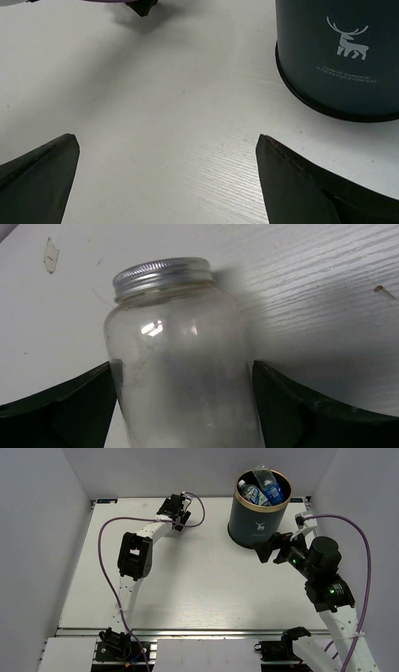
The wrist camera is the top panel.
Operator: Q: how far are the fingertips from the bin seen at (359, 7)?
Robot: about 8.7 in
